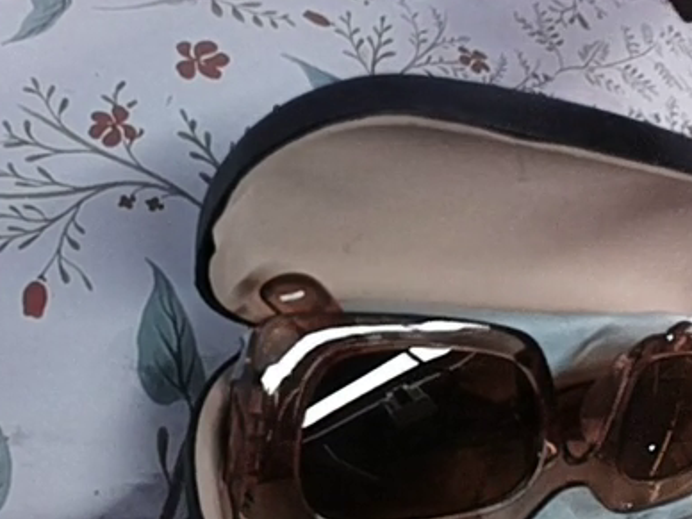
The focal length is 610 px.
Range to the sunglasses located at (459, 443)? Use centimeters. The sunglasses located at (459, 443) sits about 10.9 centimeters away.
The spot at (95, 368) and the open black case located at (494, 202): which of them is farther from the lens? Looks like the spot at (95, 368).
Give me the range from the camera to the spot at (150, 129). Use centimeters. About 14.6 centimeters.
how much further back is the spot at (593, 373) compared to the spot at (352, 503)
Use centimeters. Looks like 3.2 centimeters.
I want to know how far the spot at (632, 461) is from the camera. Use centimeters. 12.7 centimeters.
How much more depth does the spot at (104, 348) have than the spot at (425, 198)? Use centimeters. Approximately 2.7 centimeters.
